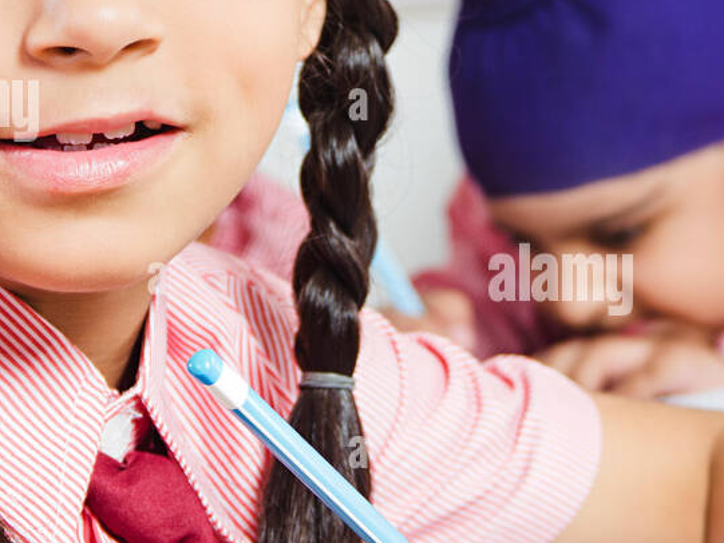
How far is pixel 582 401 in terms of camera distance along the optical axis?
0.78 meters

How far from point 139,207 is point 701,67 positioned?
70 cm

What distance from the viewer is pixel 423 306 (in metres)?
1.21

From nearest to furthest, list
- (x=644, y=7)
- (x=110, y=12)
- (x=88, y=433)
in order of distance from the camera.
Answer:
(x=110, y=12), (x=88, y=433), (x=644, y=7)

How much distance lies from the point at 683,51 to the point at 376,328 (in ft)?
1.61

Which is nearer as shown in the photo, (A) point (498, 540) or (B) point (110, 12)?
(B) point (110, 12)

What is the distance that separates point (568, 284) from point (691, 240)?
0.32ft

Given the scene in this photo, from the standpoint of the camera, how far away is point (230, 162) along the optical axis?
23.4 inches

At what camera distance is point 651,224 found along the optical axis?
1206mm

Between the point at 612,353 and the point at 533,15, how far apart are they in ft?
0.79

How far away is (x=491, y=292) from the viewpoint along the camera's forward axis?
1338 millimetres

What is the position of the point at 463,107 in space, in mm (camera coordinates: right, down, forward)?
(72, -116, 1203)

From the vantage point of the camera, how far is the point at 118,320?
0.67 metres

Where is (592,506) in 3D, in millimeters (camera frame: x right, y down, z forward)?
(103, 106, 750)

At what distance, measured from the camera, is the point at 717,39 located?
1185 mm

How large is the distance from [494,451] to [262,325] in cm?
12

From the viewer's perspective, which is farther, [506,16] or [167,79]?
[506,16]

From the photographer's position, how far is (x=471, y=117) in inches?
47.1

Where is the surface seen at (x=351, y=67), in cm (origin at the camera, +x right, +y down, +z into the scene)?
(0, -9, 73)

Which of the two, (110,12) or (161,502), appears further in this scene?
(161,502)

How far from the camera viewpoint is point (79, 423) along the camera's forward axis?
0.63 m

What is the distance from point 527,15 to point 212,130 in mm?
617

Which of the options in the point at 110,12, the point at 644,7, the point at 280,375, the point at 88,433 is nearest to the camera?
the point at 110,12
